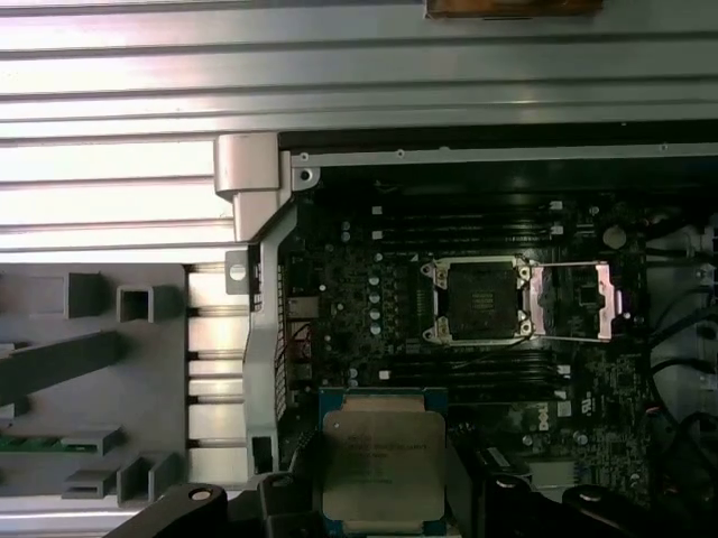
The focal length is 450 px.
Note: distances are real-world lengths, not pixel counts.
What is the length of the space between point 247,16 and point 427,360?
348mm

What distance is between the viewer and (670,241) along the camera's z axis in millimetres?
397

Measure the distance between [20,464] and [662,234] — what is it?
1.997 feet

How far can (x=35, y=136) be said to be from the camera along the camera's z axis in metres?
0.400

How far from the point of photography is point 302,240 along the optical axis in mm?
371

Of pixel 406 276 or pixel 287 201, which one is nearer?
pixel 287 201

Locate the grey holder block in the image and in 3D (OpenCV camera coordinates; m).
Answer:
(101,380), at (-0.229, 0.094, 0.394)

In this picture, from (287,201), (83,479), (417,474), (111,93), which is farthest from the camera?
(111,93)

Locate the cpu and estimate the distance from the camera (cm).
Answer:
(381,454), 15.3 cm

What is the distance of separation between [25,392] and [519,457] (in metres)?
0.375

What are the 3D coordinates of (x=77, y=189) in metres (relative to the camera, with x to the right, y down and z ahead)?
(-0.254, -0.077, 0.400)

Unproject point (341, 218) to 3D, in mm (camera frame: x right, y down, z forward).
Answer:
(-14, -49, 380)

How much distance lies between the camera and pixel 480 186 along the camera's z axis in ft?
1.152

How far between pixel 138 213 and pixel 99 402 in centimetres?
17.4

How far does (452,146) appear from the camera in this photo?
0.230m

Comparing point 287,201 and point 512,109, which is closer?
point 287,201

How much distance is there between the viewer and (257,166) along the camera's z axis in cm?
23.0

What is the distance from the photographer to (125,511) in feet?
1.296

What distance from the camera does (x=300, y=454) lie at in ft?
0.426
